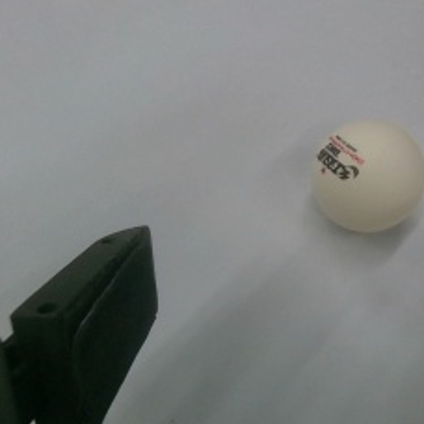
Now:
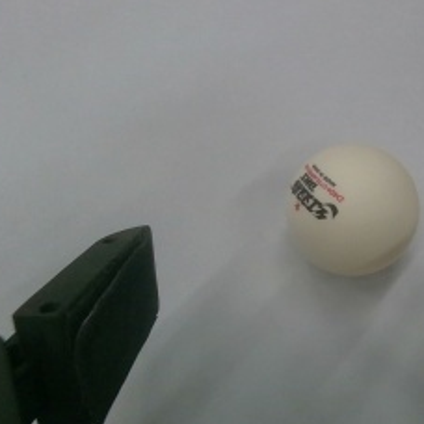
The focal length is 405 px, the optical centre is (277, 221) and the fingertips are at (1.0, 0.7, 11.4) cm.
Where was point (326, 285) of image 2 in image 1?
[343, 243]
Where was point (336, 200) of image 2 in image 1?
[357, 163]
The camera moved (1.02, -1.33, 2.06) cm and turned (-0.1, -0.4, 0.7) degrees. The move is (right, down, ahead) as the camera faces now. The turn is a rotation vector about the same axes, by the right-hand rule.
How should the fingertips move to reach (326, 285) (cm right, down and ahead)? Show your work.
Match in image 1: (343, 243)
Lens distortion: small
Corrected for the turn = (343, 243) rotated by (0.1, 0.4, -0.7) degrees = (346, 241)
Shift in y = 241 − 285 = -44 px
Pixels from centre = 241 − 221 = 20 px
Depth = (focal length × move down − pixels from centre × move ahead) / shift = (405 × (-1.33) − 20 × 2.06) / (-44) = (-538.65 − 41.2) / (-44) = -579.85 / (-44) = 13.2 cm
Right of the camera = (x − centre x) × depth / focal length = (326 − 277) × 13.2 / 405 = 1.6 cm
Down from the camera = (y − centre y) × depth / focal length = (285 − 221) × 13.2 / 405 = 2.1 cm
Offset = (right, down, depth) − fingertips = (1.6, 2.1, 13.2) − (1.0, 0.7, 11.4) = (0.6, 1.4, 1.8) cm
Between the fingers? no
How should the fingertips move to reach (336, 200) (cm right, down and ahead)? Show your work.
Match in image 1: (357, 163)
Lens distortion: small
Corrected for the turn = (357, 163) rotated by (0.1, 0.4, -0.7) degrees = (359, 161)
Shift in y = 161 − 200 = -39 px
Pixels from centre = 161 − 221 = -60 px
Depth = (focal length × move down − pixels from centre × move ahead) / shift = (405 × (-1.33) − (-60) × 2.06) / (-39) = (-538.65 − (-123.6)) / (-39) = -415.05 / (-39) = 10.6 cm
Right of the camera = (x − centre x) × depth / focal length = (336 − 277) × 10.6 / 405 = 1.5 cm
Down from the camera = (y − centre y) × depth / focal length = (200 − 221) × 10.6 / 405 = -0.5 cm
Offset = (right, down, depth) − fingertips = (1.5, -0.5, 10.6) − (1.0, 0.7, 11.4) = (0.5, -1.2, -0.8) cm
Between the fingers? maybe
